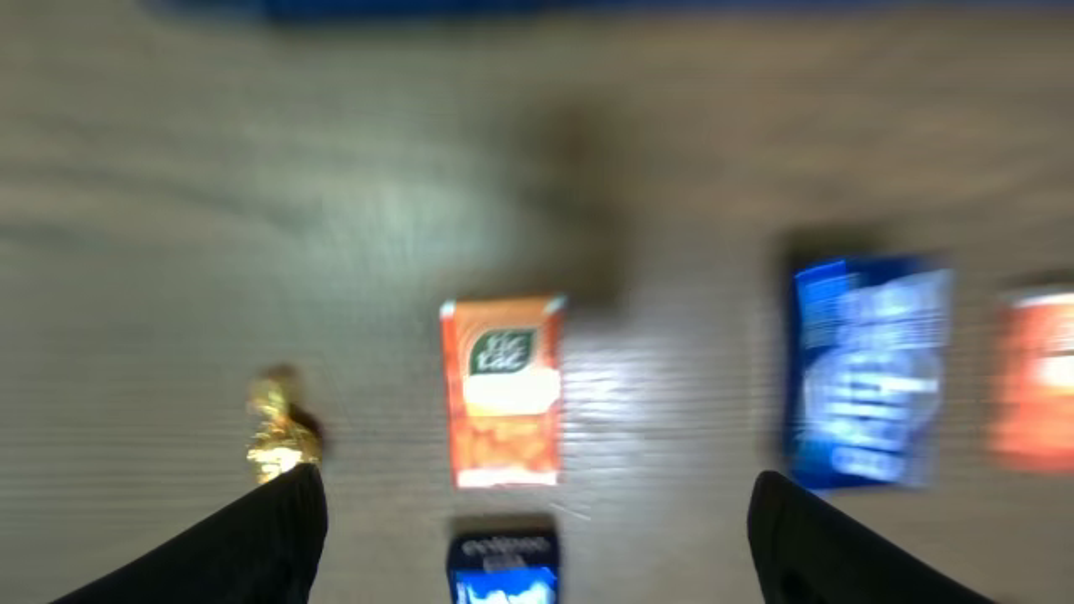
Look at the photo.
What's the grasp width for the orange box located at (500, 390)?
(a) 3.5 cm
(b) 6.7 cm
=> (a)
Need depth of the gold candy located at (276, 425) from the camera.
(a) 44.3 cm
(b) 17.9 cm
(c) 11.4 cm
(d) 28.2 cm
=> (b)
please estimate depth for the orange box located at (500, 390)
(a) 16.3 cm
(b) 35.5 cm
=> (a)
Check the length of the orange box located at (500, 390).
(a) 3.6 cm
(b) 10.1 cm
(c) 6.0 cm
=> (c)
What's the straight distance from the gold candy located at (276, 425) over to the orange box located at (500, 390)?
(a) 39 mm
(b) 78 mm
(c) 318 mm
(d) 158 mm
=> (b)
